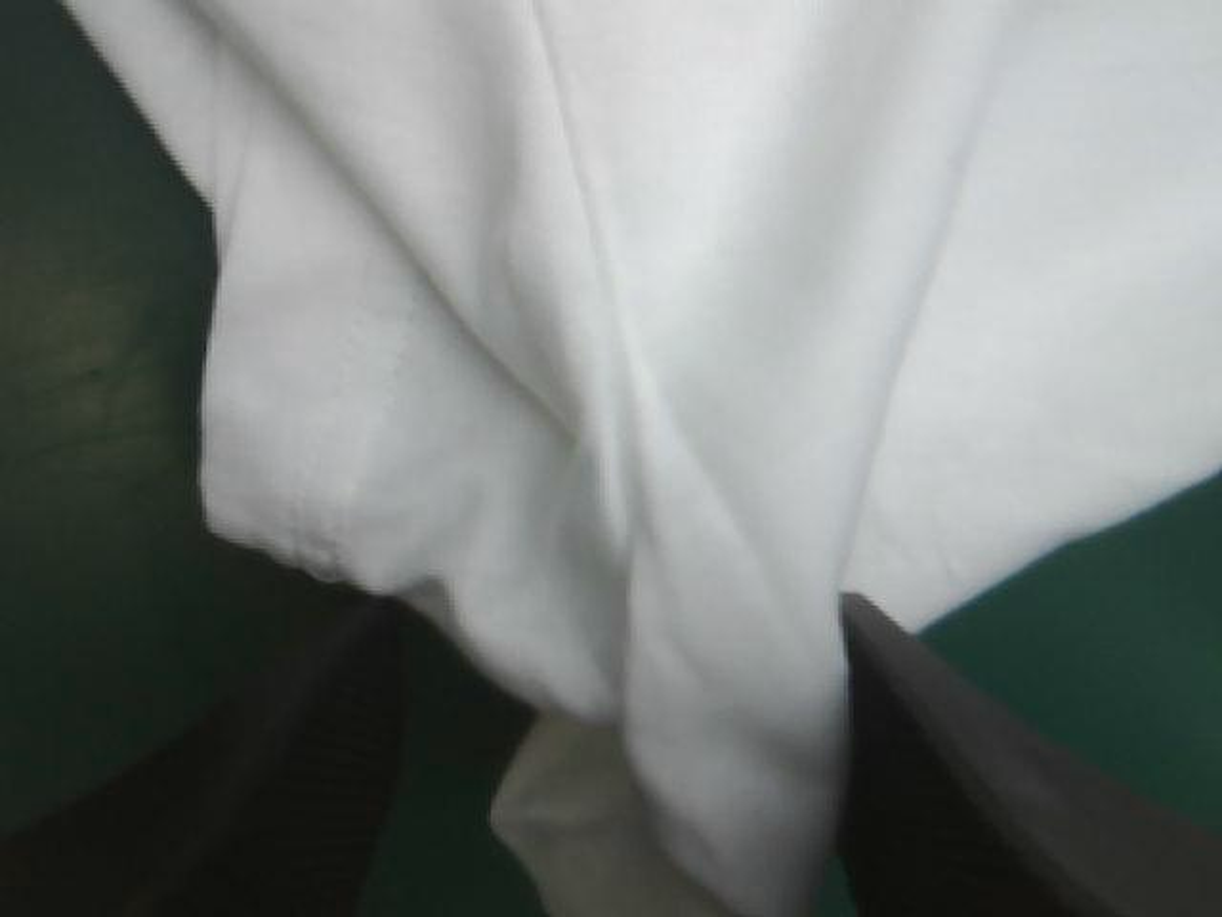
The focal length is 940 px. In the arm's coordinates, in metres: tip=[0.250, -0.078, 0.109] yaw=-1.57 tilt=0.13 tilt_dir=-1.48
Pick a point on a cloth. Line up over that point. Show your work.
Cloth: pixel (646, 325)
Spot straight below the gripper: (615, 659)
Gap right in the picture ~ 0.004 m
Gap up in the picture ~ 0.044 m
Picture right, in the arm's axes = (cos(yaw), sin(yaw)) = (cos(-1.57), sin(-1.57)) = (0.001, -1.000)
Picture up, in the arm's axes = (-sin(yaw), cos(yaw)) = (1.000, 0.001)
Move = gap right * picture right + gap up * picture up = 0.004 * (0.001, -1.000) + 0.044 * (1.000, 0.001) = (0.044, -0.004) m
Goal = tip + move = (0.250, -0.078) + (0.044, -0.004) = (0.294, -0.082) m
Length of the move = sqrt(0.044**2 + (-0.004)**2) = 0.044 m
Lined up before moving (within 0.02 m)? 0.044 >= 0.02, so no
